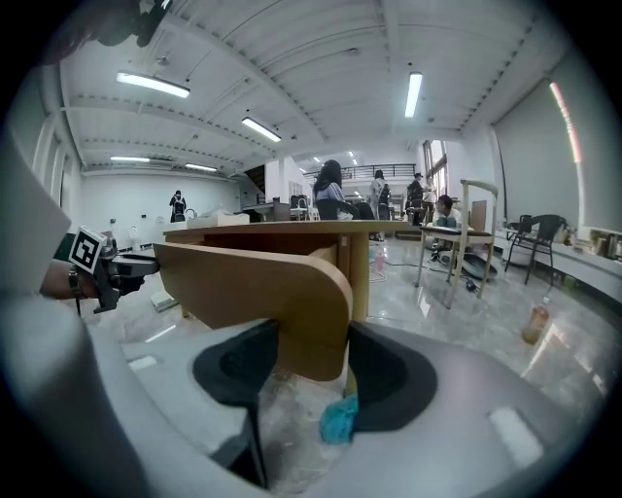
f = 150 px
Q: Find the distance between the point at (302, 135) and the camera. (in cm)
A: It's about 361.1 centimetres away.
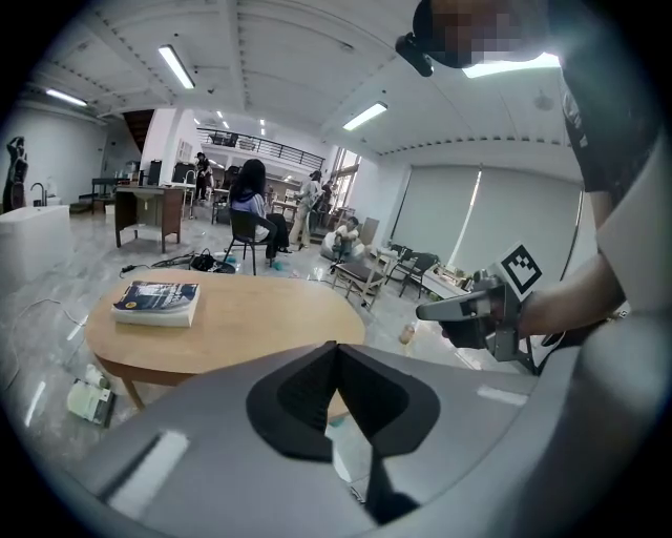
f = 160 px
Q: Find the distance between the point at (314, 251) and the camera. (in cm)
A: It's about 320.8 centimetres away.
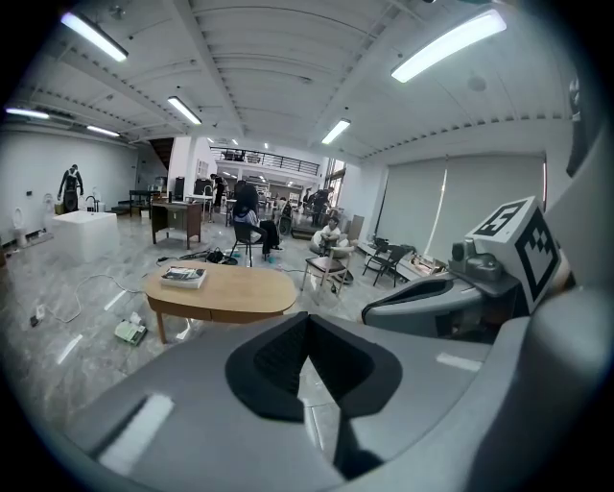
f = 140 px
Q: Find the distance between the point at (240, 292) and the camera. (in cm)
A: It's about 81.9 centimetres away.
